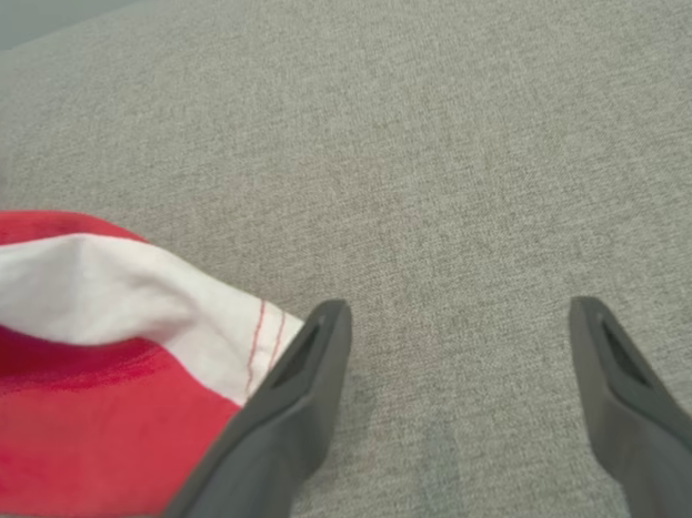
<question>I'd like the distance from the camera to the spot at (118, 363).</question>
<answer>approximately 6.2in</answer>
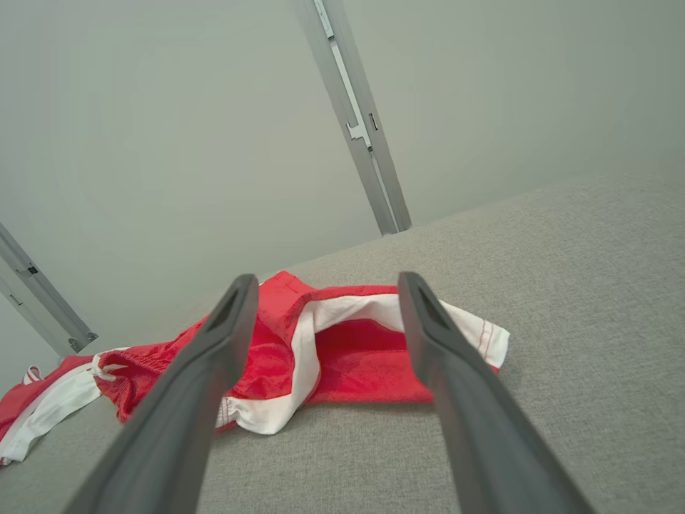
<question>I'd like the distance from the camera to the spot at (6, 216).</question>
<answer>approximately 35.2in</answer>
